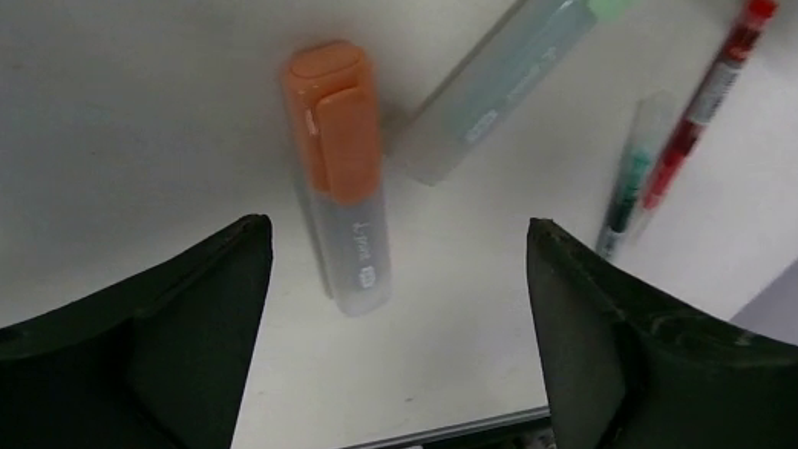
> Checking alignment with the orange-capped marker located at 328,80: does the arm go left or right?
Left, as far as I can tell.
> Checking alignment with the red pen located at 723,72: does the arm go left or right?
Right, as far as I can tell.
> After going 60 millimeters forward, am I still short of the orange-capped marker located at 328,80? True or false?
false
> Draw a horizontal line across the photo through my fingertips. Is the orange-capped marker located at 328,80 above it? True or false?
True.
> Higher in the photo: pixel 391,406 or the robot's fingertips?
The robot's fingertips are higher in the photo.
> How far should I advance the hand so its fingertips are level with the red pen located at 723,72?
Looks like 10.7 centimeters.
